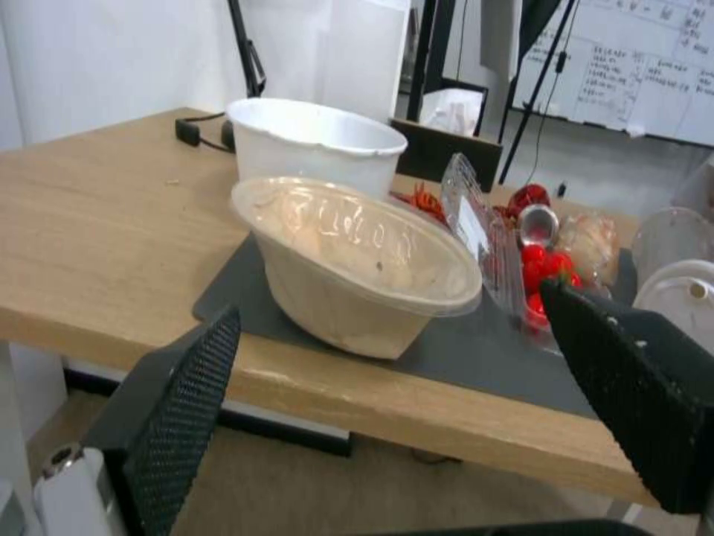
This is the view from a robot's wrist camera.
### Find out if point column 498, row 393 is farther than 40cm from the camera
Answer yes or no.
no

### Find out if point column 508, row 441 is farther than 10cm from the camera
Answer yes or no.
yes

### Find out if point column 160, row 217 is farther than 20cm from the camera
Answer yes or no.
yes

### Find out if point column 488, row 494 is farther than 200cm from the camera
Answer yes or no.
no

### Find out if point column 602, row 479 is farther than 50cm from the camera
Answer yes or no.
no

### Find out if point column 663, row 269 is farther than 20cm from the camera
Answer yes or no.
yes

